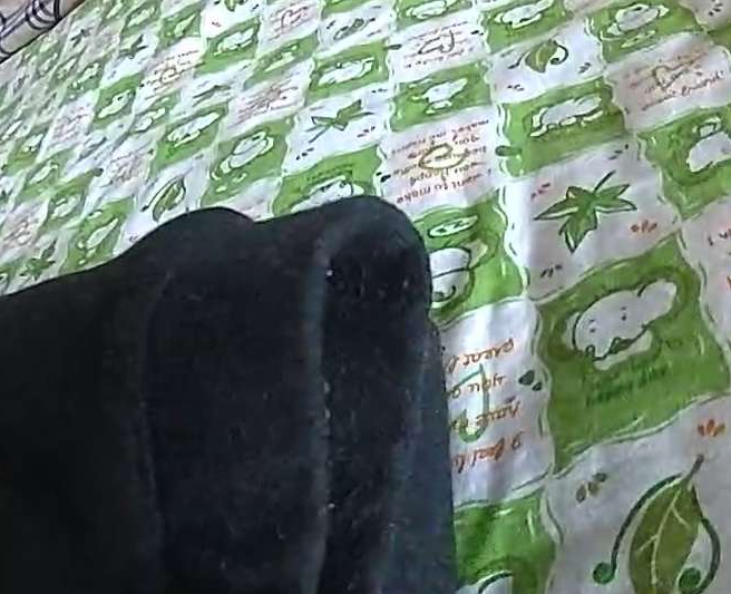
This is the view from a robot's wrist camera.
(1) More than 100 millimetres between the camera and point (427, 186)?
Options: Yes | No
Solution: Yes
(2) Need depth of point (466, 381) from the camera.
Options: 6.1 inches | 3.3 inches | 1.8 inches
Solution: 6.1 inches
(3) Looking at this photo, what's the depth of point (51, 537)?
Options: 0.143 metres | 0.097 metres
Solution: 0.097 metres
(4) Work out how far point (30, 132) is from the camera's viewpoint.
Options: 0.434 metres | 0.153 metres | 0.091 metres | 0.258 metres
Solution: 0.434 metres
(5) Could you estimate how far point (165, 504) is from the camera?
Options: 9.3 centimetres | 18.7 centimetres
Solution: 9.3 centimetres
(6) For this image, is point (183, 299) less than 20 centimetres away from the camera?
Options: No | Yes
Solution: Yes
